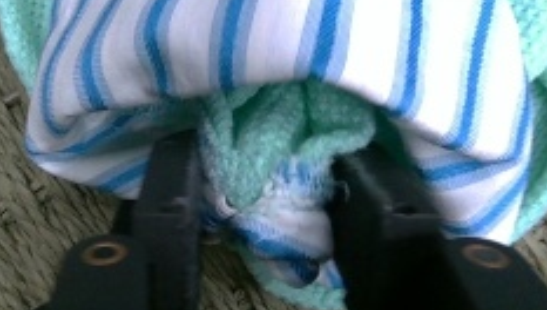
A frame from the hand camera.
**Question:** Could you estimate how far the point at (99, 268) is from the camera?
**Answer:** ~65 mm

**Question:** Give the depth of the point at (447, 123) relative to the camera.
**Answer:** ~81 mm

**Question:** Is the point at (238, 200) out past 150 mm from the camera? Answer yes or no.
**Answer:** no

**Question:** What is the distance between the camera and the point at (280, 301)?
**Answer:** ~134 mm

